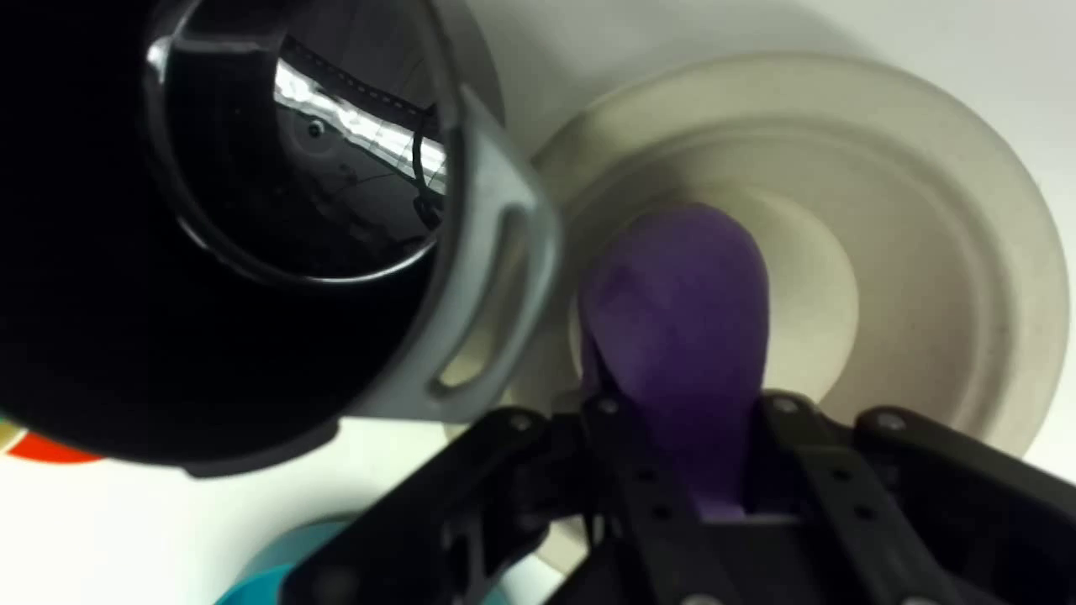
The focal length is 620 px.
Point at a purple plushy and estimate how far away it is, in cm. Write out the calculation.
Location: (682, 294)
Edge pixels: (583, 358), (765, 358)
Span in pixels = 765 − 583 = 182 px
True span ≈ 4.2 cm
Distance = focal length × true span ÷ span in pixels = 620 × 4.2 ÷ 182 = 14.3 cm
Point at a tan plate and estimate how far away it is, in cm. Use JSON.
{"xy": [951, 201], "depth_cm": 14.9}
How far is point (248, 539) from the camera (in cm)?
22.8
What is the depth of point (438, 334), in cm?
10.9
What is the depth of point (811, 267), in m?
0.181
